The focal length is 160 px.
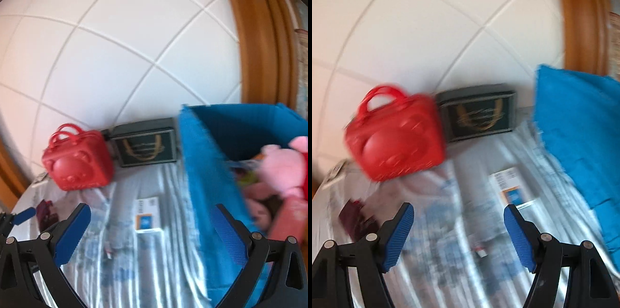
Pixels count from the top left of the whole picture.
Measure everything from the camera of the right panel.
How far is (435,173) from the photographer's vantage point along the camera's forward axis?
0.504m

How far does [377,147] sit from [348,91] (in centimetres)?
31.7

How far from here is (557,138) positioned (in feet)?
1.200

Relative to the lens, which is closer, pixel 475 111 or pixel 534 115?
pixel 534 115

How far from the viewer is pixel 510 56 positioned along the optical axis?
593mm

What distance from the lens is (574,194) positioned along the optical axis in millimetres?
352

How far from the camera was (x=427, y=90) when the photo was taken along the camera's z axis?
1.911 feet

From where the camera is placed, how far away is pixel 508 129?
622mm

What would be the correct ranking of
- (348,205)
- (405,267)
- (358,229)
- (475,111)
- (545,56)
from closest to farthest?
(405,267) → (358,229) → (348,205) → (475,111) → (545,56)

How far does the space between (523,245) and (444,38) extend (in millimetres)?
638

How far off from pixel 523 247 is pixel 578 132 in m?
0.313

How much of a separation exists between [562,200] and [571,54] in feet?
2.308

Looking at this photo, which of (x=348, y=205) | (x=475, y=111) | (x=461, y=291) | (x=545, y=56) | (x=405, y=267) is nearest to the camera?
(x=461, y=291)

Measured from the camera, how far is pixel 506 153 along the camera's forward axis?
0.535 meters

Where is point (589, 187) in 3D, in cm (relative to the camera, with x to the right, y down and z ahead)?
(27.5, 6.8, 26.3)

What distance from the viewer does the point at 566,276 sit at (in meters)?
0.214

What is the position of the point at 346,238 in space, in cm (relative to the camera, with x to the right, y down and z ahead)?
(-37.0, 25.8, 33.0)

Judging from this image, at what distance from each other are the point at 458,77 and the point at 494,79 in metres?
0.168

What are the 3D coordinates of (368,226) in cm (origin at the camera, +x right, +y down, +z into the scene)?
(-27.2, 20.1, 34.4)

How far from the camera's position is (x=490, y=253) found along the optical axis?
0.993 feet

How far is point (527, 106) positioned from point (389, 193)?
77.7 cm

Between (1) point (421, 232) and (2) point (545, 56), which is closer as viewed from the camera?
(1) point (421, 232)

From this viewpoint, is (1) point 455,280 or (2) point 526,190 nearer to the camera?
(1) point 455,280
